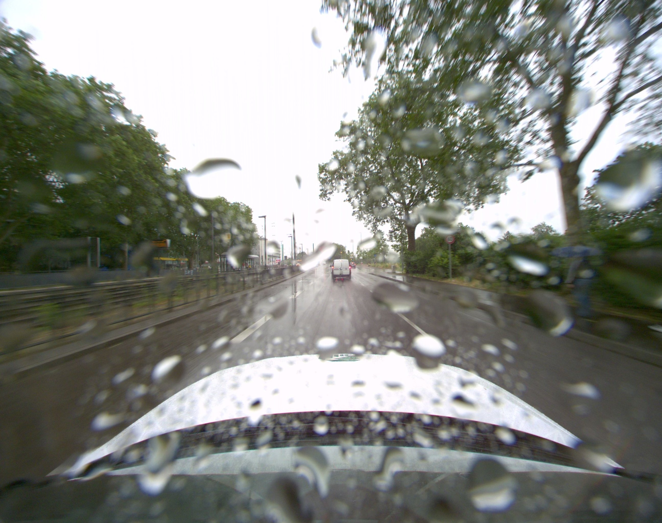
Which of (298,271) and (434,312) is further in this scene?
(298,271)

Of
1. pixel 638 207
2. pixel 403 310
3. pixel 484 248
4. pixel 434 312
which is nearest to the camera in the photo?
pixel 434 312

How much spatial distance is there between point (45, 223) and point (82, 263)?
17.3m

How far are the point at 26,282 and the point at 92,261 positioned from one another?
1553 cm

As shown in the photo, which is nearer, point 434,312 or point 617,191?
point 434,312

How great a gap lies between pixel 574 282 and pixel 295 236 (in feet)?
106

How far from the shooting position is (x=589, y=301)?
608 centimetres

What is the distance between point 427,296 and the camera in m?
10.6

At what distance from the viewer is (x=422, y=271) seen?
21.7 metres

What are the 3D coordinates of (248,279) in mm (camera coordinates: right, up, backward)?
(-4779, -1062, -13605)

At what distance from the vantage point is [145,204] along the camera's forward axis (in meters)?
27.5

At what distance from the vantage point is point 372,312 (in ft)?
23.6

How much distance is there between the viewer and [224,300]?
9.33 m

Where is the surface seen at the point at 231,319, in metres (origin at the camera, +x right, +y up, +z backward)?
(-6.92, -3.88, -16.52)

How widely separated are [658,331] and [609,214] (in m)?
37.3

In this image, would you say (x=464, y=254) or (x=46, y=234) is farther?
(x=46, y=234)

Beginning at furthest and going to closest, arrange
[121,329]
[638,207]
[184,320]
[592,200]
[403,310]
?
[592,200]
[638,207]
[403,310]
[184,320]
[121,329]

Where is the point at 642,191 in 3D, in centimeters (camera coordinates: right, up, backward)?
(3427, 756, -2762)

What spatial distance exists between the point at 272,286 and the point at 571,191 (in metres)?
14.2

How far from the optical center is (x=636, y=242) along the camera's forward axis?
19.9 ft

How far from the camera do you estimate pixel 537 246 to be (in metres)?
9.29

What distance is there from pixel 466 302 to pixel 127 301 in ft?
33.8

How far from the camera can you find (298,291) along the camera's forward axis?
12801mm
